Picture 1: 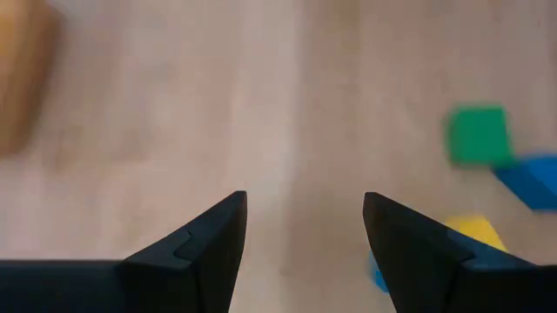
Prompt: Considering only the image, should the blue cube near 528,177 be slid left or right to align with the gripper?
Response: left

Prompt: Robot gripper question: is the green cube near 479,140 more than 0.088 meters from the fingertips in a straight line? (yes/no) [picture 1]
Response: yes

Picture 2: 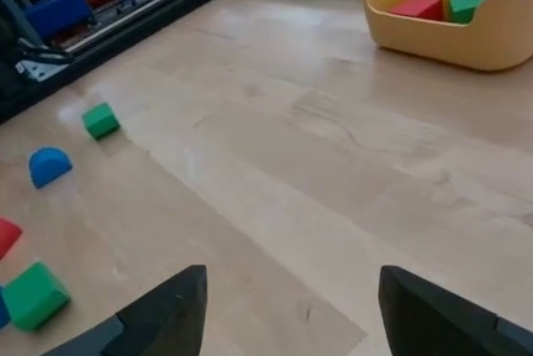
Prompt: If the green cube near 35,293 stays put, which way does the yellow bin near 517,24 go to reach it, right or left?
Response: left

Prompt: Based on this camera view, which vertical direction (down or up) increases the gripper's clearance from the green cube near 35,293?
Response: up

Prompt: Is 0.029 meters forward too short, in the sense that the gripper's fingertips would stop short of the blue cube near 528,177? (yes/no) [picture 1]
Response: yes

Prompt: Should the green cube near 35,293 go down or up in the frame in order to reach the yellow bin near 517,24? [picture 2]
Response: up

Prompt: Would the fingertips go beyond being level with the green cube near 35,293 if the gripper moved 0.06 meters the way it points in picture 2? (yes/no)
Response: no

